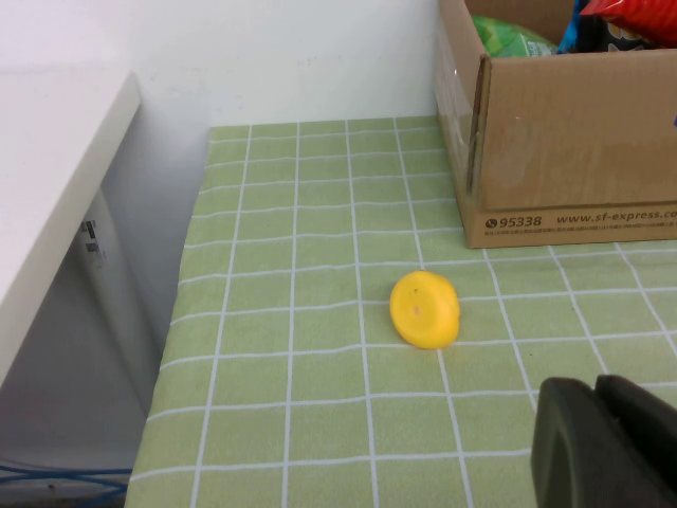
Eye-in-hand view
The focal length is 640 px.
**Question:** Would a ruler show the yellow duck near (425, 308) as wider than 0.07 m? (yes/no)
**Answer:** No.

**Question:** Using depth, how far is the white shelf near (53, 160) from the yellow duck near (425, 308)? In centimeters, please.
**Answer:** 28.3 cm.

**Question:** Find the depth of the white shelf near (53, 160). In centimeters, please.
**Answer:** 45.4 cm.

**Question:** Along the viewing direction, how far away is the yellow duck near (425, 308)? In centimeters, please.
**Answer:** 36.8 cm.

